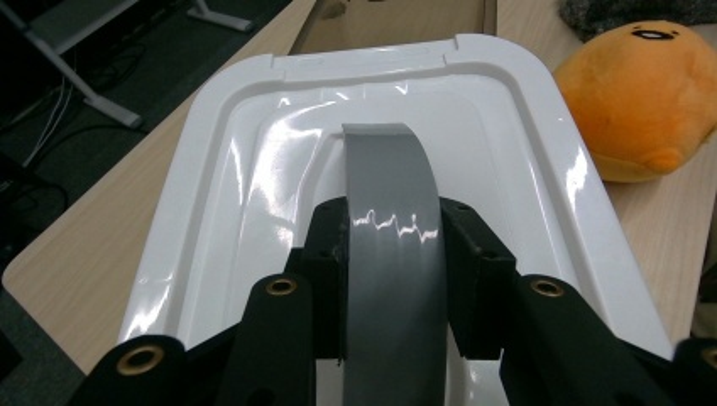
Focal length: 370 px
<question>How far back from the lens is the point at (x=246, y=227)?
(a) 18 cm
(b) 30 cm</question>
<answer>a</answer>
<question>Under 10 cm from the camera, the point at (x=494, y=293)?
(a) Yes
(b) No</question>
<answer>a</answer>
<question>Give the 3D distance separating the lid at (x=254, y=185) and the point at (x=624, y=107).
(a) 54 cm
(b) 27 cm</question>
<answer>b</answer>
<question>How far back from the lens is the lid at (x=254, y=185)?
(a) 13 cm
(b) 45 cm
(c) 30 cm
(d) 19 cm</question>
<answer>d</answer>
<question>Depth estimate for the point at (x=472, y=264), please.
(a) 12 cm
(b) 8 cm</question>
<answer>b</answer>
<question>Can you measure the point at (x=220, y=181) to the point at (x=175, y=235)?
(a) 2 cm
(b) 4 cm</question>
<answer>b</answer>
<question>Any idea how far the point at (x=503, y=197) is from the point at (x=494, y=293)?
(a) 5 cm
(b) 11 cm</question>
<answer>b</answer>
